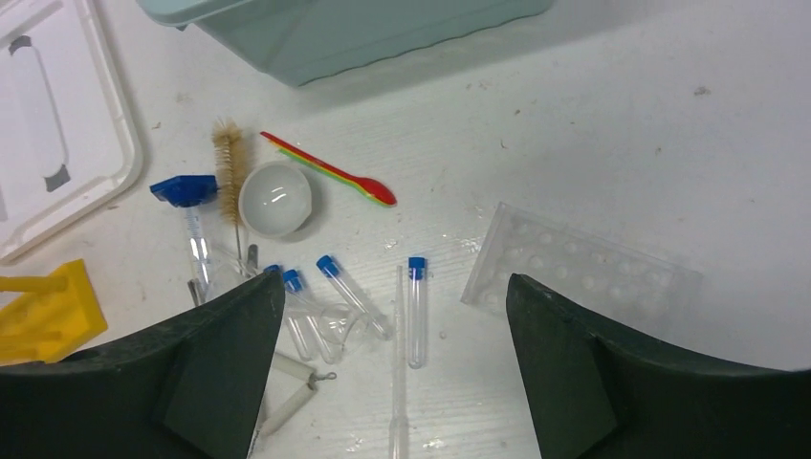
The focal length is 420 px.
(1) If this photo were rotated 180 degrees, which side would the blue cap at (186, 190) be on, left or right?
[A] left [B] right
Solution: B
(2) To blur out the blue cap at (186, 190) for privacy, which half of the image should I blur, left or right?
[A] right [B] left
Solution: B
